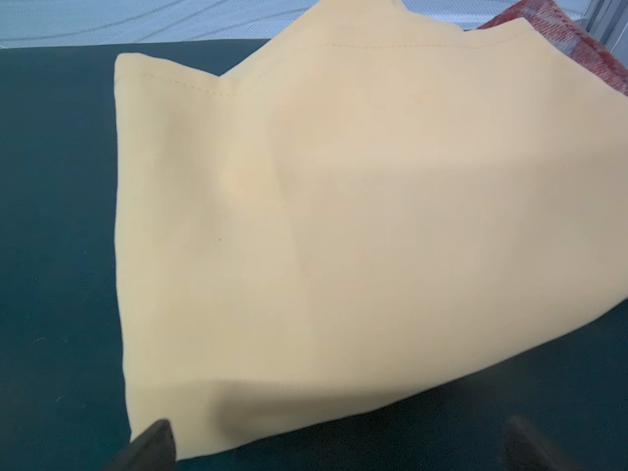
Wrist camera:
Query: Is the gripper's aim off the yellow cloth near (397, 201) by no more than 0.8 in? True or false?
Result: false
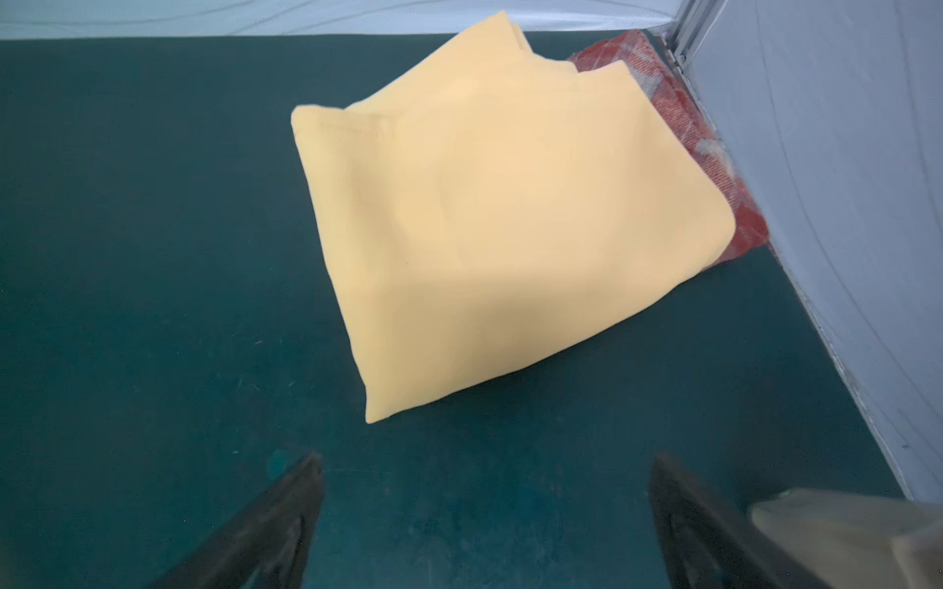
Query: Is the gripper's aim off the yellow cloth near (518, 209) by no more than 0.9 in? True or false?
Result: false
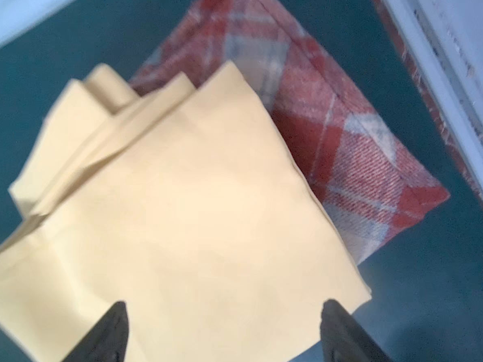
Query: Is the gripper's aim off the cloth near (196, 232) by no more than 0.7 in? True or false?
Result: false
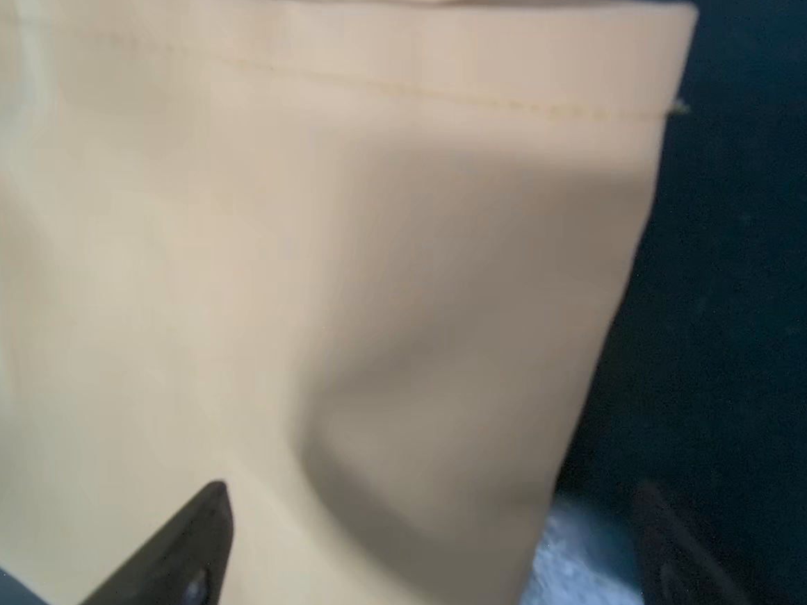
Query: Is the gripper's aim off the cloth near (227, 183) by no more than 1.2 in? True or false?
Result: false
